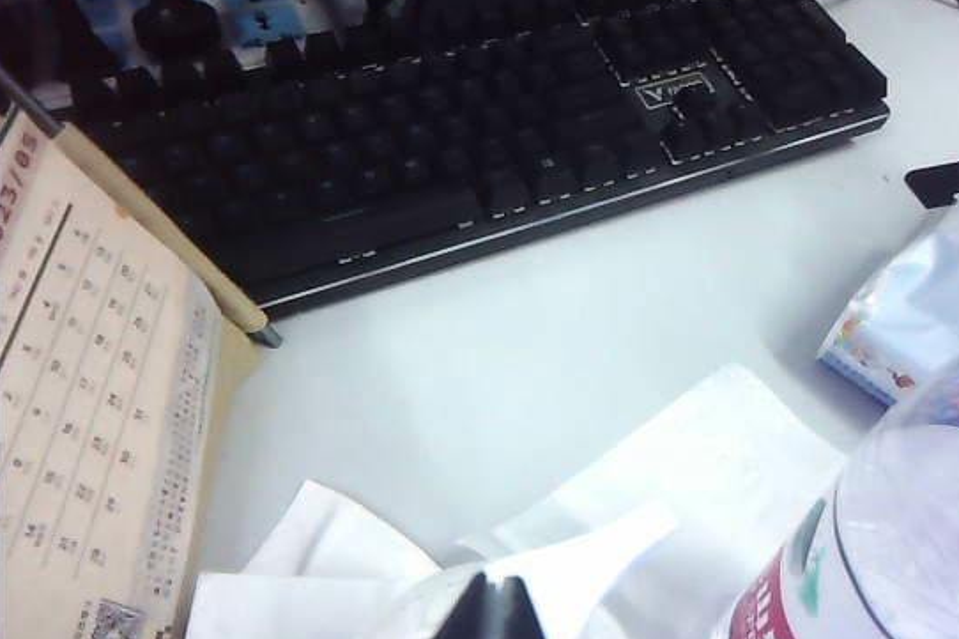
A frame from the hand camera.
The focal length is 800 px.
What's the distance from the claw tips to the calendar at pixel 101,406 (mm)? Number only.
192
What's the distance from the claw tips to the black keyboard at pixel 492,140 (mm)? Number only.
299
